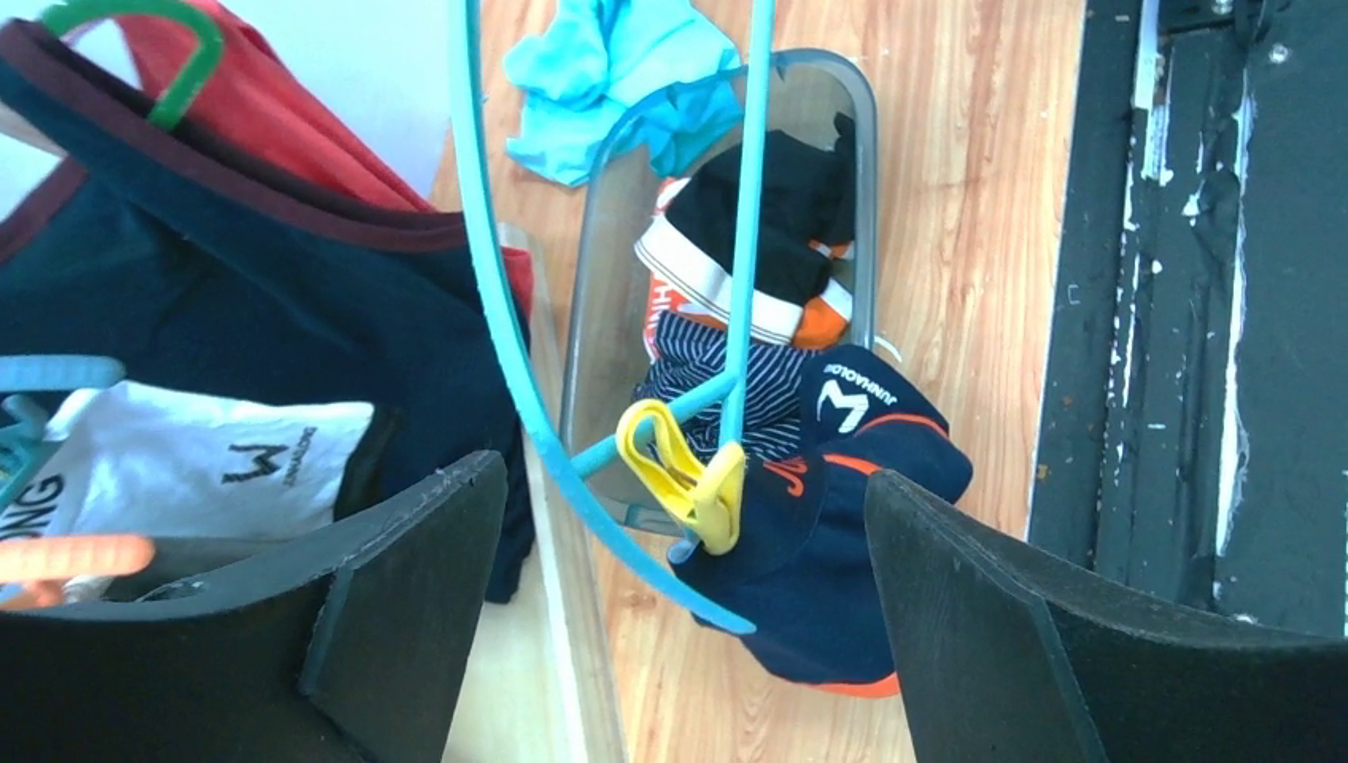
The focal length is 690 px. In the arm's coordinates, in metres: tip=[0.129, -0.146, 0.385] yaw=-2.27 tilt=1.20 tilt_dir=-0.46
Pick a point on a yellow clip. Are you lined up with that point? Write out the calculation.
Yellow clip: at (700, 491)
Where the gripper would land if lowered straight down: (978, 543)
Gap right in the picture ~ -0.014 m
Gap up in the picture ~ -0.001 m
Picture right, in the arm's axes = (cos(yaw), sin(yaw)) = (cos(-2.27), sin(-2.27)) = (-0.644, -0.765)
Picture up, in the arm's axes = (-sin(yaw), cos(yaw)) = (0.765, -0.644)
Move = gap right * picture right + gap up * picture up = -0.014 * (-0.644, -0.765) + (-0.001) * (0.765, -0.644) = (0.008, 0.011) m
Target = tip + move = (0.129, -0.146) + (0.008, 0.011) = (0.137, -0.135) m
Length of the move = sqrt(0.008**2 + 0.011**2) = 0.014 m
Lined up (within 0.02 m)? 0.014 < 0.02, so yes
